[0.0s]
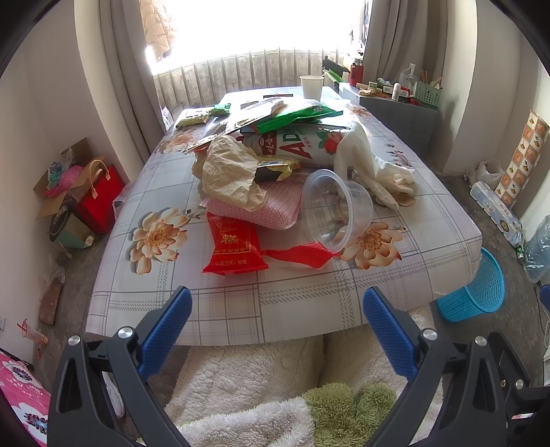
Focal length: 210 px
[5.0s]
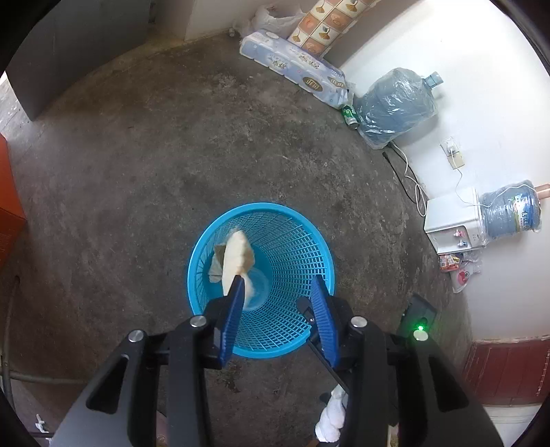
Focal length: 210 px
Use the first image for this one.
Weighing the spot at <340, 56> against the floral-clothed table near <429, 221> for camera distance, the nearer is the floral-clothed table near <429, 221>.
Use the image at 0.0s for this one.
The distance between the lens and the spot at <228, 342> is 0.19 m.
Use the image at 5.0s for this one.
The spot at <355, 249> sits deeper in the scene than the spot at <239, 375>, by 0.24 m.
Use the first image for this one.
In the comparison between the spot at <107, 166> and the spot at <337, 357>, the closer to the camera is the spot at <337, 357>.
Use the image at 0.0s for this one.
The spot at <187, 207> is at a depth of 0.30 m.
